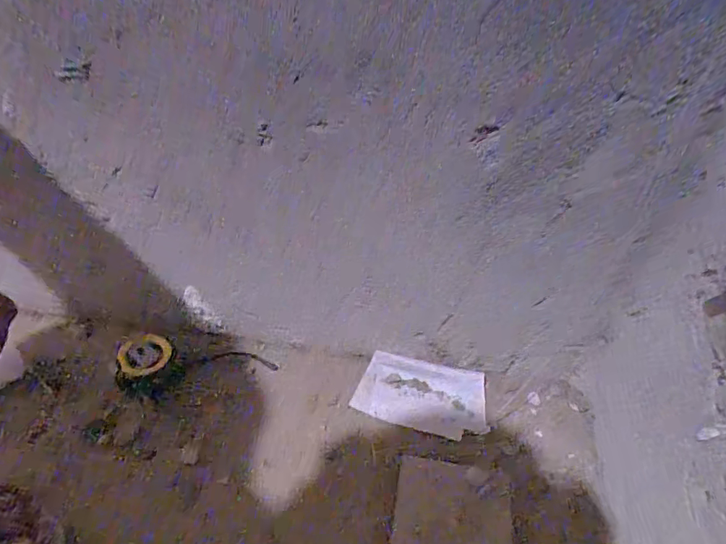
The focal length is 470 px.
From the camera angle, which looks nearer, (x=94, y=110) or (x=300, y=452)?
(x=94, y=110)

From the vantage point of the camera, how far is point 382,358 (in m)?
0.56

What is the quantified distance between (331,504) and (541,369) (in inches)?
10.57

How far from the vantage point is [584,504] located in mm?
447

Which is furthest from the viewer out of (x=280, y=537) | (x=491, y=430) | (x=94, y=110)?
(x=491, y=430)

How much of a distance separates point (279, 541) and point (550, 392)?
0.33 metres

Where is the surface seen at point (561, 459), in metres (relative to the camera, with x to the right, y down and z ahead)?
(0.204, 0.192, 0.484)

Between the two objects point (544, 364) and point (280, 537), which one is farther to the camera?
point (544, 364)

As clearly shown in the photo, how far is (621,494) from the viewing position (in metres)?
0.44

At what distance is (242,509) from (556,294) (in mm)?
377

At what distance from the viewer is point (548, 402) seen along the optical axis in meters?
0.53

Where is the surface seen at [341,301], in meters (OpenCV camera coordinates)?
(-0.024, 0.032, 0.520)

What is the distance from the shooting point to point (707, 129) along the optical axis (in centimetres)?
33.7

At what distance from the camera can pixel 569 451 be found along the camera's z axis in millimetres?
487

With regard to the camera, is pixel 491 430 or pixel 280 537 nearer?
pixel 280 537

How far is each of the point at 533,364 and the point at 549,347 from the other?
0.089 feet

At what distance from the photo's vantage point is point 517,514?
450 millimetres

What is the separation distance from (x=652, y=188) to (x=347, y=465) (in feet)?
1.25

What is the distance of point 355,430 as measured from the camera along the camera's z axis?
50.7cm

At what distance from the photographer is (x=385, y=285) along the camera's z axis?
49.9cm

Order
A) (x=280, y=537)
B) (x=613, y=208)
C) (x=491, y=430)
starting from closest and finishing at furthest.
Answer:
(x=613, y=208) < (x=280, y=537) < (x=491, y=430)

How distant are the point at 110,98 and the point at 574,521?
52.0cm

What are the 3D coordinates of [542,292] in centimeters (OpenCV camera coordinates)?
(18.3, 2.0, 48.1)
